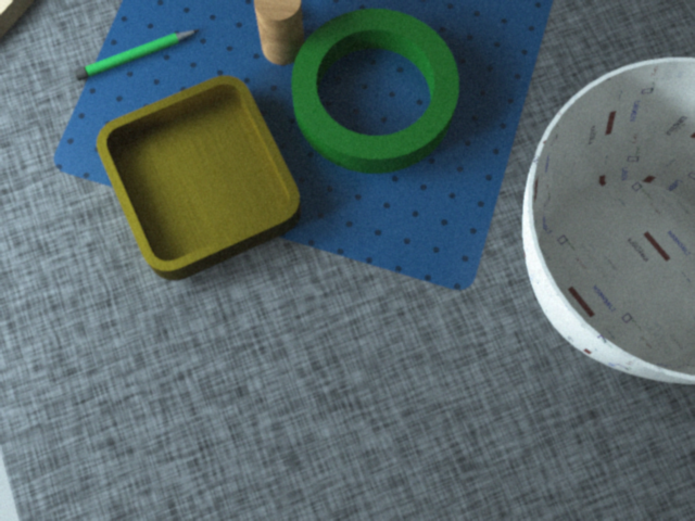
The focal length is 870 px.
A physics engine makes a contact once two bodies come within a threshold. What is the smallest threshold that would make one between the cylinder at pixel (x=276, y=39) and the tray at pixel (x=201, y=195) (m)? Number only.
0.031
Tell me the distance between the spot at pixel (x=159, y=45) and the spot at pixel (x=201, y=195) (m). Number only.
0.112
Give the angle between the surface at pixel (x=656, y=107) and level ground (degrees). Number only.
78
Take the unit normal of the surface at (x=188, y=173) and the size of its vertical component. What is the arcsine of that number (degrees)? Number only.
90
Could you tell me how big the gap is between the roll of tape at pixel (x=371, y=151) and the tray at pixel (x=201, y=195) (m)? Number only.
0.021
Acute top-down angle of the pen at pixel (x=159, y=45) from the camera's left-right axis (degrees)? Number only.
24
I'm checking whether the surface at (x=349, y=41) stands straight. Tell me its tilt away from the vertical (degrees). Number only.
1
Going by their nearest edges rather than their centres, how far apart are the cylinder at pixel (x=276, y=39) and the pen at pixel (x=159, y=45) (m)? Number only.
0.043
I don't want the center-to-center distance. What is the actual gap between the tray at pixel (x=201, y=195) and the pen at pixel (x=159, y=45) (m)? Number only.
0.045
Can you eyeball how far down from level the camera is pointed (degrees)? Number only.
73
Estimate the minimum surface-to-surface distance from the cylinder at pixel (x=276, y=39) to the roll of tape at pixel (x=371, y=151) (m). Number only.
0.005
